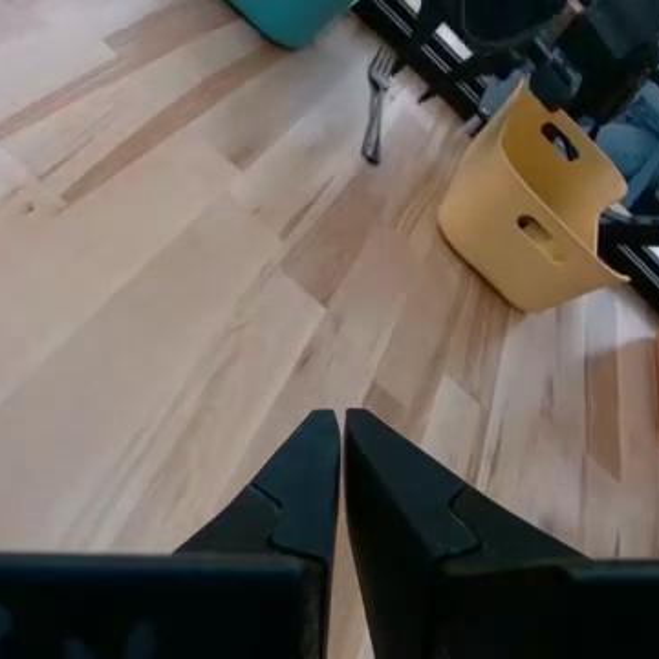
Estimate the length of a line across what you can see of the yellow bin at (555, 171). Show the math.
Physical size ≈ 14.5 cm
Edge pixels: (472, 143), (613, 284)
Size in pixels = √((613 - 472)² + (284 - 143)²) = 199 px
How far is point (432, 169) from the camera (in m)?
0.519
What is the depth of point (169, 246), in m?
0.304
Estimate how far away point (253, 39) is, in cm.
45.6
